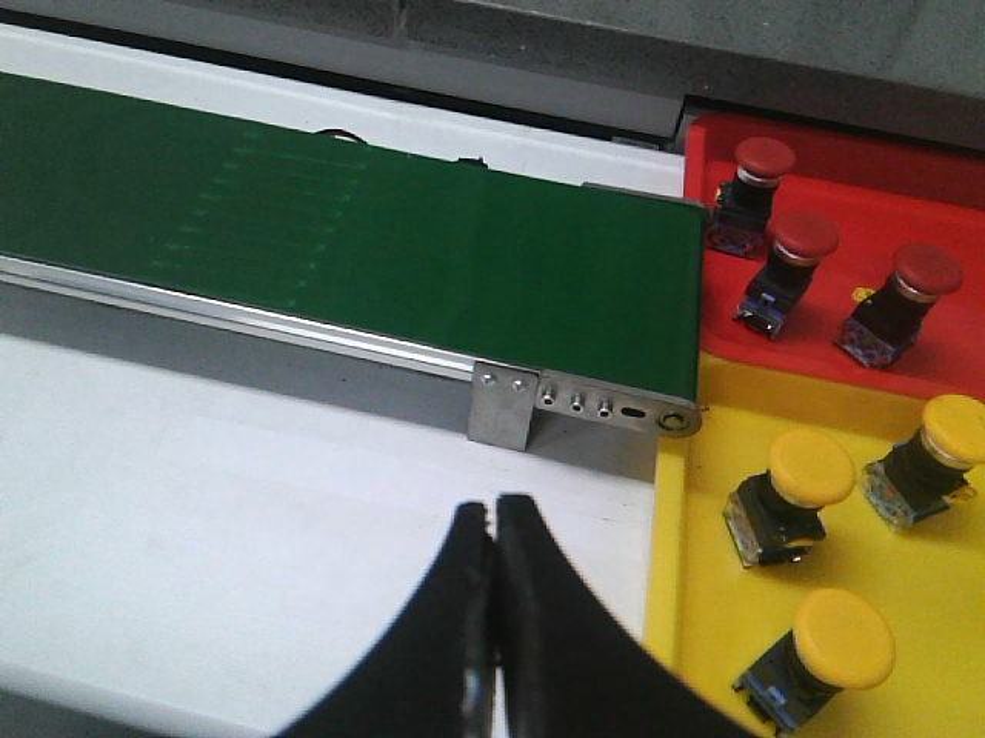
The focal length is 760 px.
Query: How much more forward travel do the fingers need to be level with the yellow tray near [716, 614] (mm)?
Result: 203 mm.
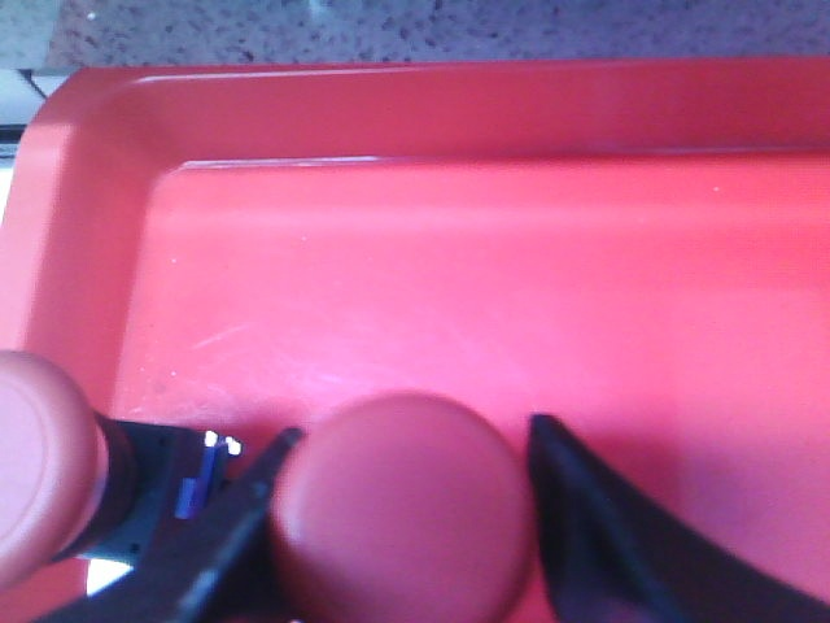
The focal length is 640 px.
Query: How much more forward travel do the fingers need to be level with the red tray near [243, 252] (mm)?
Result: 86 mm.
